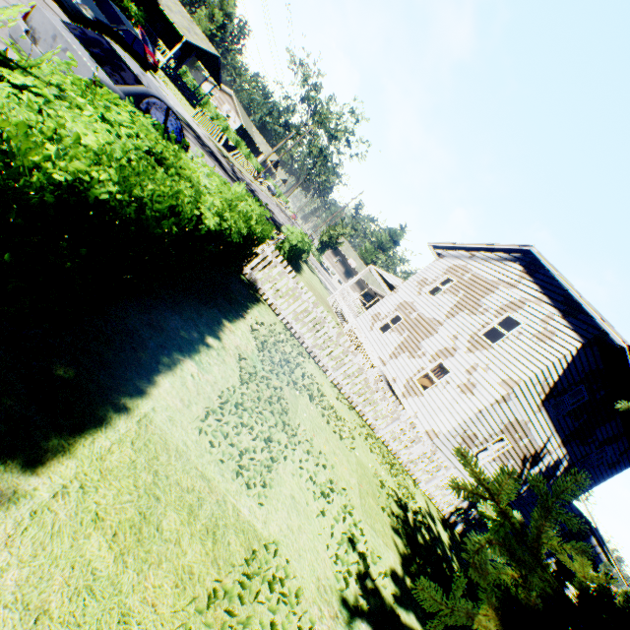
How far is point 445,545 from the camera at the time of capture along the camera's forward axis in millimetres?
8875

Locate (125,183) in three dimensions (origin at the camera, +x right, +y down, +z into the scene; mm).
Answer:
(-1282, -889, 2131)

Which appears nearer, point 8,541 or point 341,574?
point 8,541

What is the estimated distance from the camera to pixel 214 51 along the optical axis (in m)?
39.7

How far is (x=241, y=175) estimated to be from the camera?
35562mm

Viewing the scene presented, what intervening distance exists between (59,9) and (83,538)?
18940 millimetres

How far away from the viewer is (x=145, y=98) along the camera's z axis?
681 centimetres

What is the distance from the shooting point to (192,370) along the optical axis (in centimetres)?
434

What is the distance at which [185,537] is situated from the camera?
2717 millimetres

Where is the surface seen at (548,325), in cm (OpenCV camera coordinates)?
(916, 40, 1234)

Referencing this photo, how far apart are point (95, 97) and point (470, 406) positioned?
13.4 m

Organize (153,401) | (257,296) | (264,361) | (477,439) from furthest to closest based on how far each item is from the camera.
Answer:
(477,439), (257,296), (264,361), (153,401)

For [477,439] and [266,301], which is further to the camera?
[477,439]

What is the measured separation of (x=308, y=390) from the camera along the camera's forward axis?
771cm

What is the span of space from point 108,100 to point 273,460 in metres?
4.43

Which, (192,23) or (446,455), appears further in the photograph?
(192,23)

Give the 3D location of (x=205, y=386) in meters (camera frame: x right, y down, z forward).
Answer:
(-1.52, 0.99, 4.35)

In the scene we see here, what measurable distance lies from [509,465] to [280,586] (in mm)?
14292

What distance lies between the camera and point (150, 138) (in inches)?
125

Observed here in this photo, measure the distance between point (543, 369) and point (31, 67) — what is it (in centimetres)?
1420

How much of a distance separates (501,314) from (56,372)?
15.5m

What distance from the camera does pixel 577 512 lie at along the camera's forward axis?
1694 centimetres

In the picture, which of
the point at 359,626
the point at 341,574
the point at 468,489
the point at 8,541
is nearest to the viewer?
the point at 8,541
